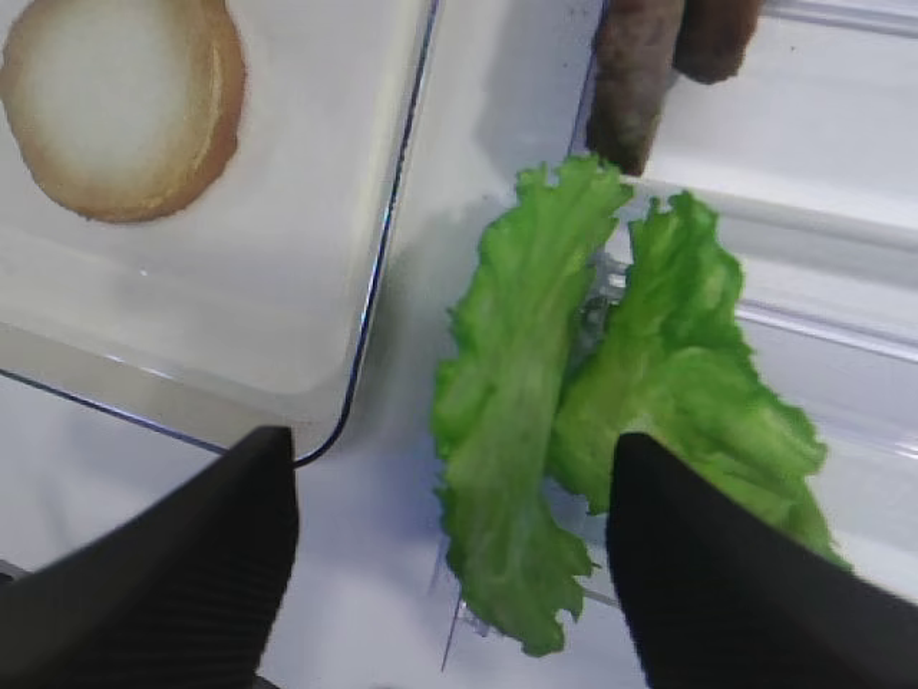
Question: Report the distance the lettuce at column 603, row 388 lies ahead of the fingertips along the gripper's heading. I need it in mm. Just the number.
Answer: 53

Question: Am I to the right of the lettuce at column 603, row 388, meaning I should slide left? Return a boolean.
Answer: False

